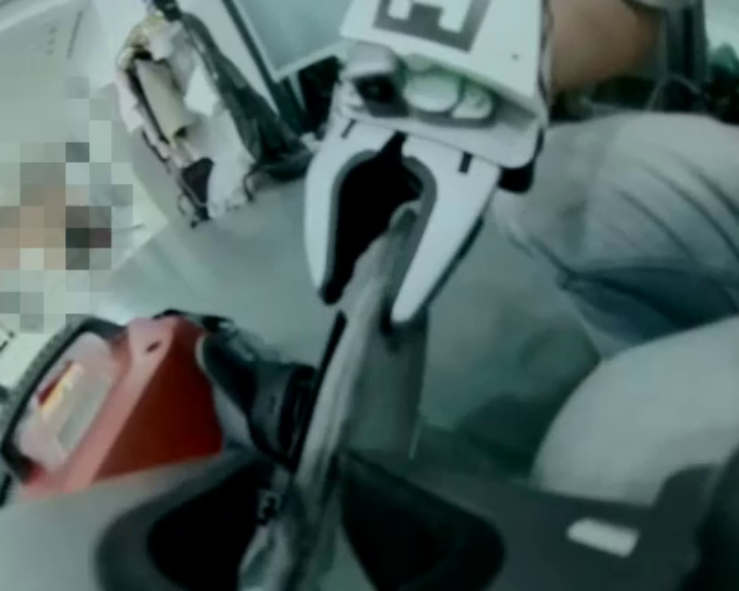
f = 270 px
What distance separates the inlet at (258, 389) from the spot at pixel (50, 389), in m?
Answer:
It comes to 0.240 metres.
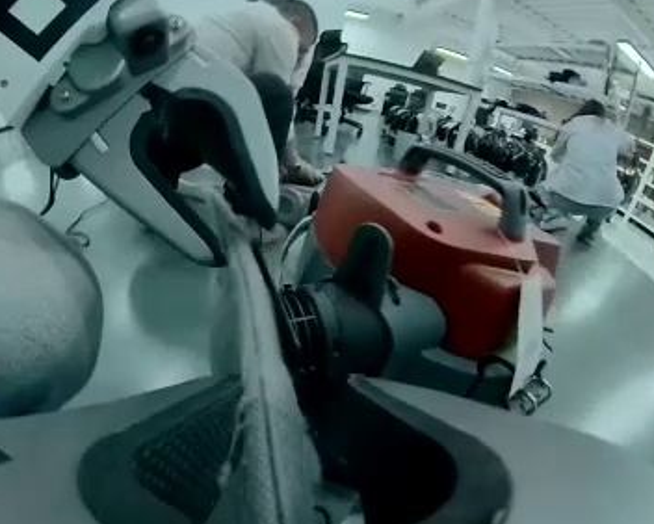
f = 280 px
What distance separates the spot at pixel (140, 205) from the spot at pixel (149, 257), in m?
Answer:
It comes to 0.744 metres.
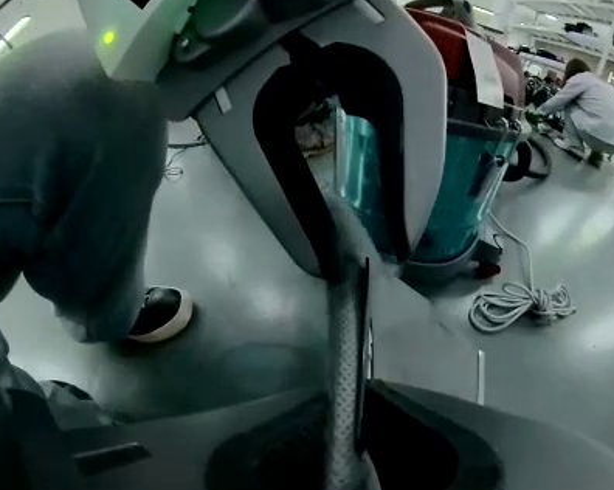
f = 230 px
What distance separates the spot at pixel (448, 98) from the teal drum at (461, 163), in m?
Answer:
It comes to 0.079 metres.
